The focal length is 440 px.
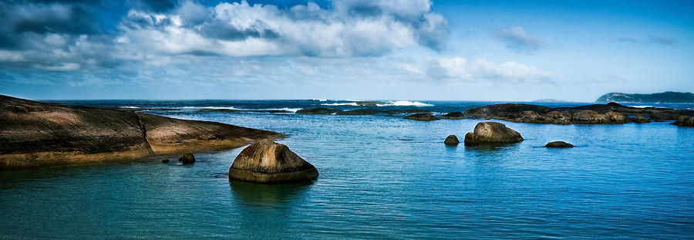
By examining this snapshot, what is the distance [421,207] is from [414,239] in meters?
3.09

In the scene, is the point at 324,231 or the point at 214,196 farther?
the point at 214,196

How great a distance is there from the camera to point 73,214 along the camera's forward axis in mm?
12734

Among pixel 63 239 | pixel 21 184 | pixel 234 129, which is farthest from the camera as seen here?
pixel 234 129

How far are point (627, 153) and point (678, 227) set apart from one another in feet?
63.3

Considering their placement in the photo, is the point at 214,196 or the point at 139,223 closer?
the point at 139,223

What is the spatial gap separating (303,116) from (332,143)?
44050 mm

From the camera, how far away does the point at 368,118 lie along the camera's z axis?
7394 centimetres

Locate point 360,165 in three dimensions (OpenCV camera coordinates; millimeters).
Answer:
(692, 2334, 22328)

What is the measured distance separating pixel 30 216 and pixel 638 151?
33.5 metres

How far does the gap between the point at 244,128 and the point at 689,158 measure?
29536 mm

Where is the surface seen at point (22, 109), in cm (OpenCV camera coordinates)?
(-1583, -53, 2125)

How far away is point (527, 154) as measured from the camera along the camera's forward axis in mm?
27062

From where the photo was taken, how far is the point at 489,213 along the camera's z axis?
43.1ft

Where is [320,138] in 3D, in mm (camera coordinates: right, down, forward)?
(-2237, 1556, 36594)

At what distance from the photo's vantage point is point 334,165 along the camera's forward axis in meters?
22.1

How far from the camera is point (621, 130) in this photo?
49.4 metres

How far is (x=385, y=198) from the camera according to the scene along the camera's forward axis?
49.3 ft

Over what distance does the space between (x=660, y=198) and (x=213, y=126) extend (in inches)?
1013

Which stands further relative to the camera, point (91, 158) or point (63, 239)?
point (91, 158)

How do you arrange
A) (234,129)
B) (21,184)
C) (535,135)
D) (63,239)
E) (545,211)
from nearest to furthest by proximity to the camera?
1. (63,239)
2. (545,211)
3. (21,184)
4. (234,129)
5. (535,135)

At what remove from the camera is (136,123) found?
25250 mm

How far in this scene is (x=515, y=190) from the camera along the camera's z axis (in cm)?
1653
